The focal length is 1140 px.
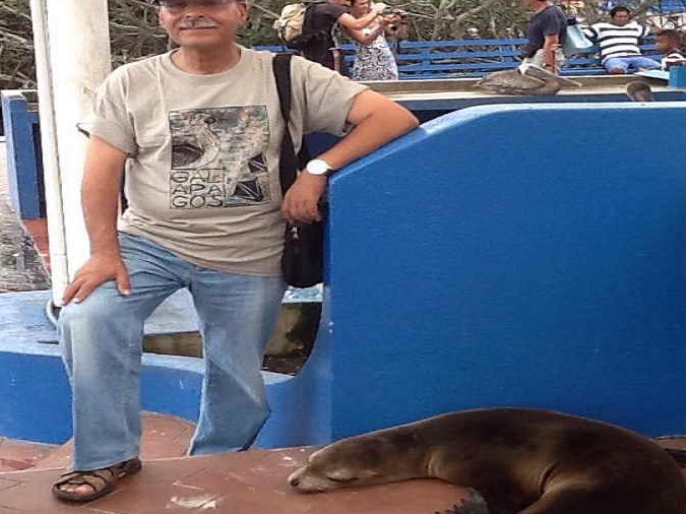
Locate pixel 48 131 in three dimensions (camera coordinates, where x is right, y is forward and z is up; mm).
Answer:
(-1387, 5502, 591)

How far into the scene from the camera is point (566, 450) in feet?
11.0

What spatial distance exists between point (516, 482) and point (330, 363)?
2.30 feet

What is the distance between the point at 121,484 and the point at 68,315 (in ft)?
1.80

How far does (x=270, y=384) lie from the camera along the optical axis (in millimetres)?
4331

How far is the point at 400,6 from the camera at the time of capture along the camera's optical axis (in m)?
14.7

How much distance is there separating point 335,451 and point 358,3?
7497mm

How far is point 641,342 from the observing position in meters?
3.78

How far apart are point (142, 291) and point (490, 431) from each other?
1.15 meters

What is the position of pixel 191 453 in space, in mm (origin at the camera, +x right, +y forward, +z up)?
(-506, 3855, -660)

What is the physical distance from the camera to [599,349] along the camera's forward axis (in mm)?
3758

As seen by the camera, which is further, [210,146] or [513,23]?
[513,23]

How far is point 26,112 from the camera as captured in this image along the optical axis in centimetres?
923

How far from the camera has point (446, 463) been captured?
350 centimetres

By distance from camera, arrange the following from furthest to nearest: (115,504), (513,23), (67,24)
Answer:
(513,23), (67,24), (115,504)

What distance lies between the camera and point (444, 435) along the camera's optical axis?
355 cm

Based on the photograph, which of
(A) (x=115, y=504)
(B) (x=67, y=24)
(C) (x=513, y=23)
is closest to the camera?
(A) (x=115, y=504)

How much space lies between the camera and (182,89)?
3416mm

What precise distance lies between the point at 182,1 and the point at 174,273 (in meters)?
0.80

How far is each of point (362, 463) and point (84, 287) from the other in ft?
3.20

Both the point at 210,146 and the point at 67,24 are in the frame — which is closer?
the point at 210,146

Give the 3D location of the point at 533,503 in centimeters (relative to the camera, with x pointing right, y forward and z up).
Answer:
(55, 327, -72)
